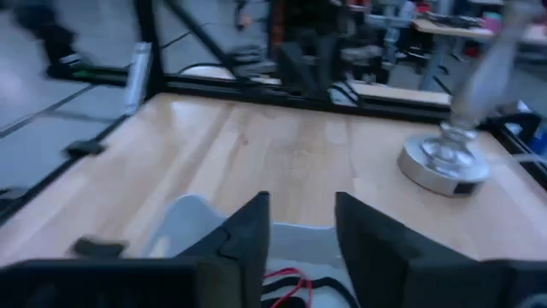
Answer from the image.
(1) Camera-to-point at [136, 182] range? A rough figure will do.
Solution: The depth is 38 centimeters.
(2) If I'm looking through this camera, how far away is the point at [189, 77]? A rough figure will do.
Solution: It's roughly 65 centimeters from the lens.
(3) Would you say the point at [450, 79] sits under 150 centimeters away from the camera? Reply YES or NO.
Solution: NO
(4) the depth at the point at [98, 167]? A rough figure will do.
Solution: Roughly 41 centimeters from the viewpoint.
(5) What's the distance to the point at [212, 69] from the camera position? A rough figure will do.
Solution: 70 centimeters from the camera.
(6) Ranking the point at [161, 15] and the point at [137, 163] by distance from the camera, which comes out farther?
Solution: The more distant is the point at [161, 15].
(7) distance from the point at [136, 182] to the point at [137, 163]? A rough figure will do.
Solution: My estimate is 4 centimeters.
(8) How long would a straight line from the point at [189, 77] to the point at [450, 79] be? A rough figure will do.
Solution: Around 324 centimeters, point to point.
